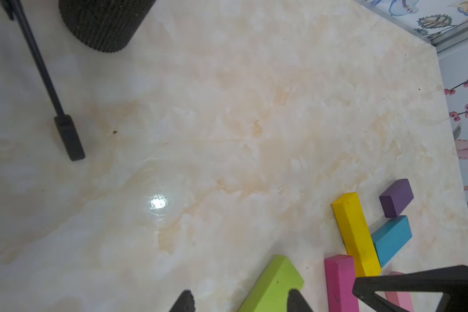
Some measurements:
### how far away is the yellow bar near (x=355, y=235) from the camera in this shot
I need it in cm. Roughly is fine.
24 centimeters

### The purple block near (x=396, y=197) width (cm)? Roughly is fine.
4 centimeters

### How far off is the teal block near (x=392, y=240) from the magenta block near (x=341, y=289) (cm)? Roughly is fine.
11 centimeters

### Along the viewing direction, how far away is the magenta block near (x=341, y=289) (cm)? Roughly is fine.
22 centimeters

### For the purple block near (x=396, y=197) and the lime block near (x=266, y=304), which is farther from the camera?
the purple block

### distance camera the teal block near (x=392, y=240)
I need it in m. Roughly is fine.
0.28 meters

